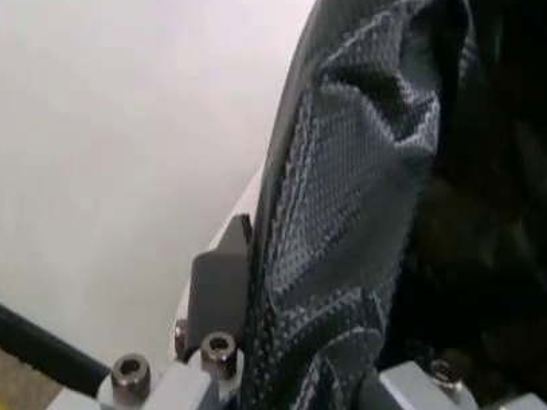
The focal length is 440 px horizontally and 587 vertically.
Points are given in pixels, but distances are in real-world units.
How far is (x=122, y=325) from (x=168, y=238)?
0.114 meters

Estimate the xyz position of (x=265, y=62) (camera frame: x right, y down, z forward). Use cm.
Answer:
(-0.9, -9.5, 40.0)

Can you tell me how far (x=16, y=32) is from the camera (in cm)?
36.0

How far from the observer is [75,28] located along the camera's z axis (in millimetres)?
365

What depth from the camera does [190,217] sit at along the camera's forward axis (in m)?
0.455

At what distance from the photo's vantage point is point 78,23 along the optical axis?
0.365 m

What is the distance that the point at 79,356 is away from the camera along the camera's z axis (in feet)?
1.671

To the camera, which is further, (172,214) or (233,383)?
(172,214)

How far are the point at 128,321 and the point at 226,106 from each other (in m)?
0.235

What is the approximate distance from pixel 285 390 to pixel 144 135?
36.1 cm

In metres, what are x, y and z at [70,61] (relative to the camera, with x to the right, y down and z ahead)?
(-0.182, -0.097, 0.375)

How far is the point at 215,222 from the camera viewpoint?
1.508ft

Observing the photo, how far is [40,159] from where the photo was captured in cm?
40.7

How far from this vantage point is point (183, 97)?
0.402 meters

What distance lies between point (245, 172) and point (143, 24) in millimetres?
143

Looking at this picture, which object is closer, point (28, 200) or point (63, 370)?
point (28, 200)

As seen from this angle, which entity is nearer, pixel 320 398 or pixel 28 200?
pixel 320 398
